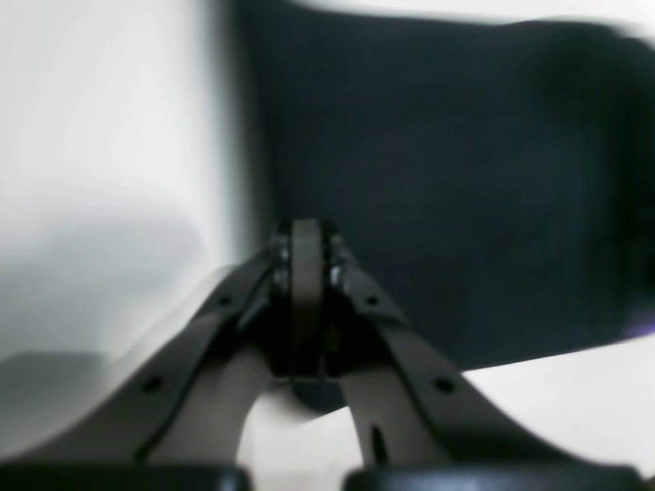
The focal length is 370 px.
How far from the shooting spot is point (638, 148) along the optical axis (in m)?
0.240

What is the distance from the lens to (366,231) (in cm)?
17.7

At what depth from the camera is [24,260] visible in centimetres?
12.7

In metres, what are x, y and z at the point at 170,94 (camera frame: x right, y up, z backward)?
(-0.064, 0.061, -0.146)

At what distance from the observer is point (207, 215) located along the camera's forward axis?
149mm

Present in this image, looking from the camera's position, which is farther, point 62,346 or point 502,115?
point 502,115

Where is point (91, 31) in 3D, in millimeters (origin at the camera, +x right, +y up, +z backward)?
(-92, 84, -138)

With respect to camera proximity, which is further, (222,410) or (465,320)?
(465,320)

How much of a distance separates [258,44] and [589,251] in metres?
0.215

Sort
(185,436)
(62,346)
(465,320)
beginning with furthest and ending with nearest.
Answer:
(465,320), (62,346), (185,436)

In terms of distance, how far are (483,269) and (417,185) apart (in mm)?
58

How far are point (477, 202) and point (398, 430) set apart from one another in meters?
0.158

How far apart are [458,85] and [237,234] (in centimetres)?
13.7

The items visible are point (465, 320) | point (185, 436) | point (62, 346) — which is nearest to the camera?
point (185, 436)

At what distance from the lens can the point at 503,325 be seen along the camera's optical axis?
205mm

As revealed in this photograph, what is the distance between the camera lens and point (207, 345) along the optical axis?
0.234 feet

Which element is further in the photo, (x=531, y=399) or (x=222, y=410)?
(x=531, y=399)

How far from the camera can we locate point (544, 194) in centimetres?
21.6

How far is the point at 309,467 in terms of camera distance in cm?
15.6

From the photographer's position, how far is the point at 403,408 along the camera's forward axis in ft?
0.212

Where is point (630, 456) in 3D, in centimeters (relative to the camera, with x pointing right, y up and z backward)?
(18.1, -12.7, -23.0)

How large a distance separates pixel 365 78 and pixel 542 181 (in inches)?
4.59

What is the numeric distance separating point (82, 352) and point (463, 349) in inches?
6.85
